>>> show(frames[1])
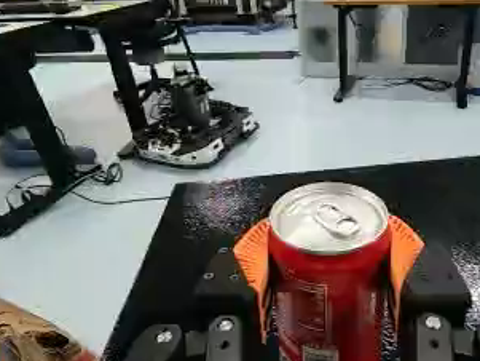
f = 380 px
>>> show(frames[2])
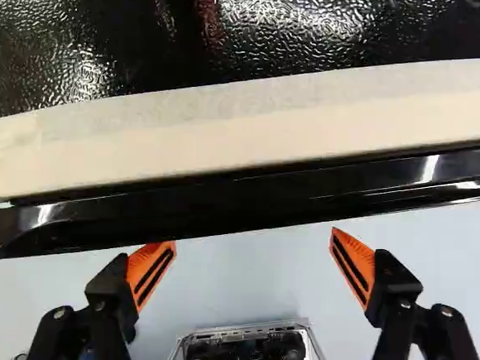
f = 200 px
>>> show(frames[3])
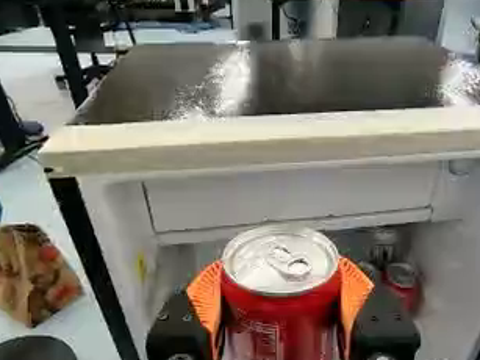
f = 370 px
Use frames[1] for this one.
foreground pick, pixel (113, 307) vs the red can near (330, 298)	The red can near (330, 298)
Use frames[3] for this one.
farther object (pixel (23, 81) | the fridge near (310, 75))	Pixel (23, 81)
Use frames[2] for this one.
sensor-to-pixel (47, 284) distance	0.94 m
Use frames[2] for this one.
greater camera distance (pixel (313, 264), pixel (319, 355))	Pixel (313, 264)
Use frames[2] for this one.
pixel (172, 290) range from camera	0.90 m
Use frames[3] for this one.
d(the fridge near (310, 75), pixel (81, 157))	0.26 m
